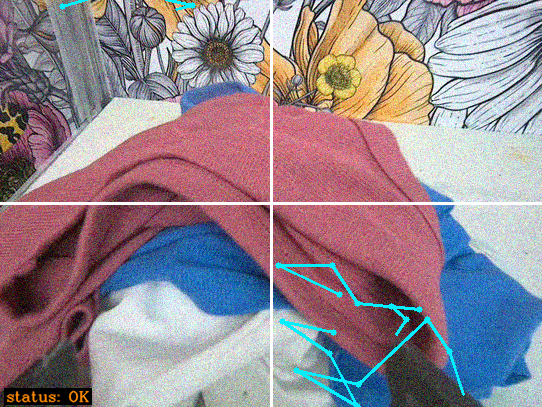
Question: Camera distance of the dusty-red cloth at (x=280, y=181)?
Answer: ~0.14 meters

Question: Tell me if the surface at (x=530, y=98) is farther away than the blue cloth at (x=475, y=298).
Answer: yes

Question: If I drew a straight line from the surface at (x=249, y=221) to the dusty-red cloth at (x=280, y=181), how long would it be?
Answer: ~0.02 meters

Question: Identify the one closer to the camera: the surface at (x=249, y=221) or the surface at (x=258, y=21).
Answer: the surface at (x=249, y=221)

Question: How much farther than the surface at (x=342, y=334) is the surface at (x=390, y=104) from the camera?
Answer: ~0.32 meters

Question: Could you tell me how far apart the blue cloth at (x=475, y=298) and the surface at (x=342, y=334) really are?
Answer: ~0.09 meters

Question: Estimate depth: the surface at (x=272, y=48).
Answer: ~0.41 meters

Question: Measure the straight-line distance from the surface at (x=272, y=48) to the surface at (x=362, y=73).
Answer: ~0.13 meters

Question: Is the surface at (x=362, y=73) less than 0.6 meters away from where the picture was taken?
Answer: yes

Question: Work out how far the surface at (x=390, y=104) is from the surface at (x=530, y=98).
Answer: ~0.17 meters

